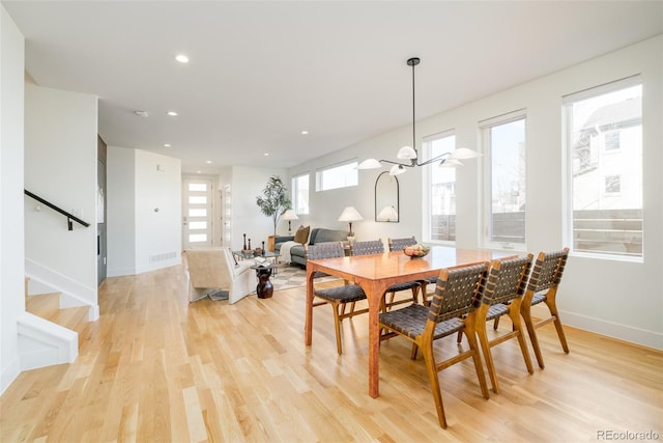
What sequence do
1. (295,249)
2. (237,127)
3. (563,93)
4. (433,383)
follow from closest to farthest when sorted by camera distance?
(433,383)
(563,93)
(237,127)
(295,249)

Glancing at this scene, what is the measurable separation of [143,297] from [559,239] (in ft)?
17.4

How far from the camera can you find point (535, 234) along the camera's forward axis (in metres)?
3.18

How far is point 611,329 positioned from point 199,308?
4.39 meters

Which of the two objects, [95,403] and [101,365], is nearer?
[95,403]

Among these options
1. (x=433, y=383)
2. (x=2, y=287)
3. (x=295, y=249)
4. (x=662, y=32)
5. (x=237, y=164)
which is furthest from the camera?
(x=237, y=164)

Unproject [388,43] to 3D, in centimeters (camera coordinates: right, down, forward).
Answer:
(48, -148, 239)

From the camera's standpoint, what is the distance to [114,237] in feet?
18.4

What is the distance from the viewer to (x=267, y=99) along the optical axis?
11.6 feet

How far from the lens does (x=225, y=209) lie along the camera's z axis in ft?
30.0

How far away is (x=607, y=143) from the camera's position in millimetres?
2773

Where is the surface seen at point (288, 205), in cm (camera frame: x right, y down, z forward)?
(-121, -44, 810)

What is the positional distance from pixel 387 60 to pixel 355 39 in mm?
459

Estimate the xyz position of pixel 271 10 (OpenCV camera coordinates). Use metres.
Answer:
(-0.41, -1.46, 2.00)

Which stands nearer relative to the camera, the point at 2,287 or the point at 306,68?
the point at 2,287

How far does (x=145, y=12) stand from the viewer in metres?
2.02

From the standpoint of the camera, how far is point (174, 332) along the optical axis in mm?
2891

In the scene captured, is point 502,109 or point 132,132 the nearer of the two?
point 502,109

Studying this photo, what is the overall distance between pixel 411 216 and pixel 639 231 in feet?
8.25

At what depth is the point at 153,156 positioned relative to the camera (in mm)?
6293

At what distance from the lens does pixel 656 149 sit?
2.41 m

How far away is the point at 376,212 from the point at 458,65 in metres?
2.95

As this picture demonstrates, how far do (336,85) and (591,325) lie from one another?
3552mm
